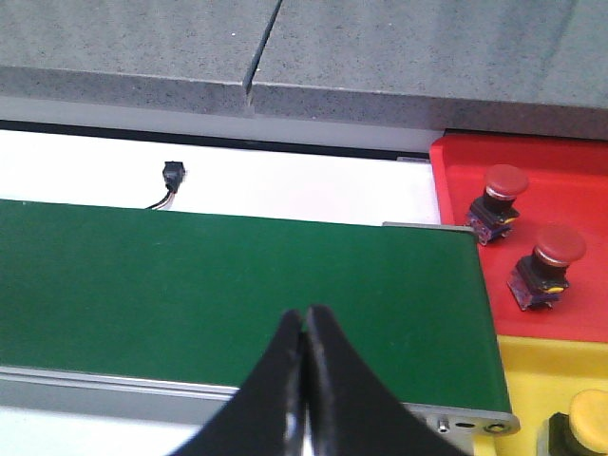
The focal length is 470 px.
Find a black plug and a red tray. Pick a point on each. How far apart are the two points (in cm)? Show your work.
Black plug: at (174, 171), depth ≈ 52.1 cm
Red tray: at (566, 171), depth ≈ 53.3 cm
Offset across the image ≈ 44.1 cm
Depth offset = 53.3 − 52.1 = 1.2 cm
Total distance = √(offset across the image² + depth offset²) = √(44.1² + 1.2²) = 44.1 cm
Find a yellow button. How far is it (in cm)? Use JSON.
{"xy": [590, 404], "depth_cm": 28.4}
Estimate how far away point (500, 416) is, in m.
0.29
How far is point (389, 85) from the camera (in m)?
0.50
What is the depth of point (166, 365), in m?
0.31
